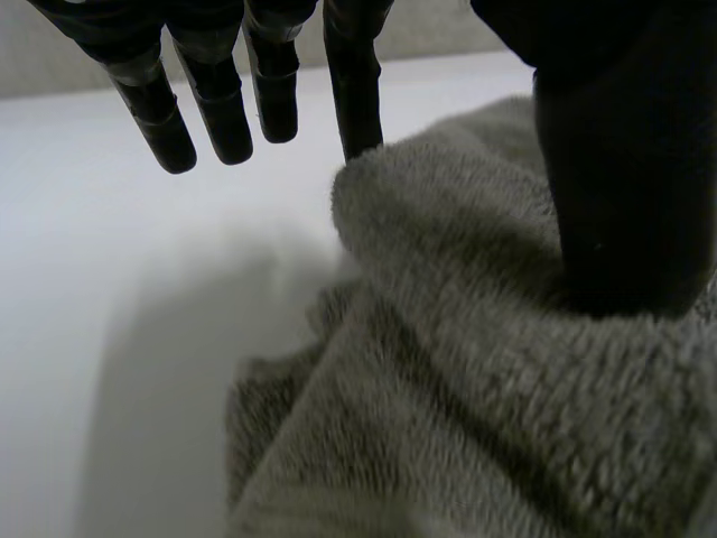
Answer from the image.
Question: Estimate depth: the point at (105,296). Measure in cm.
Answer: 25 cm

Question: Depth of the point at (142,249) from the viewer? Measure in cm.
Answer: 28 cm

Question: Identify the one closer to the camera: the point at (53,98) or the point at (196,126).
Answer: the point at (196,126)

Question: I'd like to know the distance between the point at (196,126) and the point at (53,98). Measure in cm.
Answer: 25 cm

Question: Which one is less deep in the scene, the point at (98,204) or the point at (165,34)?
Answer: the point at (98,204)

Question: From the camera, how far is the point at (89,194)? Measure in cm.
Answer: 33 cm

Question: need distance the point at (165,34) to the point at (89,194)
Measure in cm.
Answer: 36 cm

